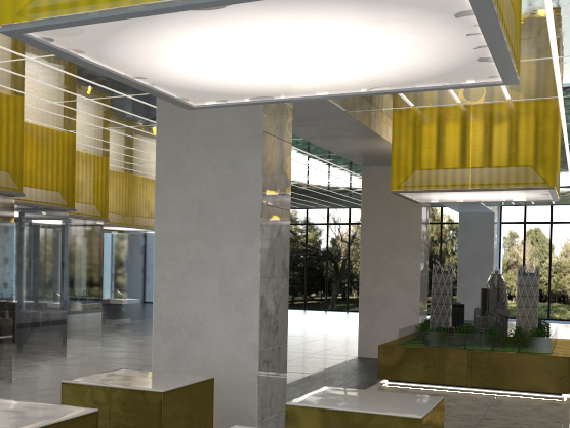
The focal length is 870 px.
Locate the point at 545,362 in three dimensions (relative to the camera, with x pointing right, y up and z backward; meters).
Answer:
(5.05, -3.02, -19.17)

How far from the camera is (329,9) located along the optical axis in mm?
5891

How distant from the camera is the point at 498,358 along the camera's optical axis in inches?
764

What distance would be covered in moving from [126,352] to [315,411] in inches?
636

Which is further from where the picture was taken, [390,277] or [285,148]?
[390,277]

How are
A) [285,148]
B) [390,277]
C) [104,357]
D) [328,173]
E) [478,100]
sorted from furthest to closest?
[328,173] > [390,277] > [104,357] > [478,100] > [285,148]

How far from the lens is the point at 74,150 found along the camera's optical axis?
2253cm

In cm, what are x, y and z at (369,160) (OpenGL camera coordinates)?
(212, 138, -2462)

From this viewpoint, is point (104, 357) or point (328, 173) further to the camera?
point (328, 173)

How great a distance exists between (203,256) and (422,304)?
47.1ft

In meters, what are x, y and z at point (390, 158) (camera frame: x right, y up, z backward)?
(2.59, 1.40, -24.20)

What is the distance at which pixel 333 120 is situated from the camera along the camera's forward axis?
17905mm

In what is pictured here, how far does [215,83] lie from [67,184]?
48.9 feet

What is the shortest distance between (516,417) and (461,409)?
0.97 metres

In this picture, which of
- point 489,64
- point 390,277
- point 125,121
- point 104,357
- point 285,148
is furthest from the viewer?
point 390,277

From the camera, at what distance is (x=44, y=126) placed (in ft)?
69.3

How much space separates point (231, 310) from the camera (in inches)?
488

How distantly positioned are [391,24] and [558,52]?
31.5ft

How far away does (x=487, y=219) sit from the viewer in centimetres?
4721

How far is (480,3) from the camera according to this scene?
230 inches

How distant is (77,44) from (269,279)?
6.70 meters

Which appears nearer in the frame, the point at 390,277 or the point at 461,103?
the point at 461,103

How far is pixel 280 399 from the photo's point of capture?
13201 mm
